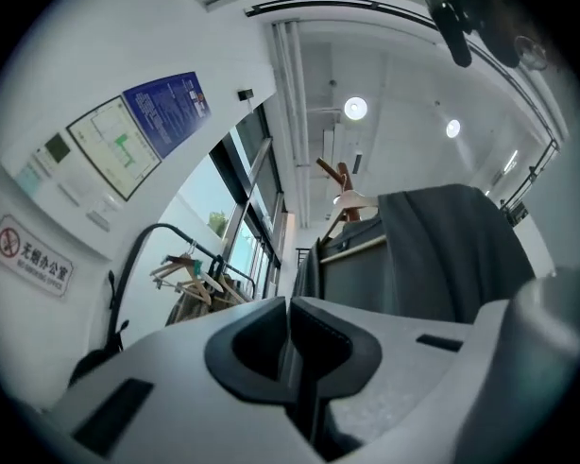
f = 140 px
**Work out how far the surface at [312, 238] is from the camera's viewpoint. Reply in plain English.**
The camera sees the surface at [312, 238] at a depth of 18.9 ft.

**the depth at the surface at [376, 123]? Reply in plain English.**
The surface at [376, 123] lies at roughly 9.0 ft from the camera.

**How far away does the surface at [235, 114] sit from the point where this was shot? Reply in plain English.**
The camera is separated from the surface at [235, 114] by 2.7 ft.

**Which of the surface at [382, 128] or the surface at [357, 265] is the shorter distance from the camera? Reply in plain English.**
Between the surface at [382, 128] and the surface at [357, 265], the lens is nearest to the surface at [357, 265].

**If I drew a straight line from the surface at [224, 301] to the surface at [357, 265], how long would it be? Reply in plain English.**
The straight-line distance between the surface at [224, 301] and the surface at [357, 265] is 2.4 ft.

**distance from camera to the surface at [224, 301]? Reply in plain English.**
The surface at [224, 301] is at a depth of 2.3 ft.

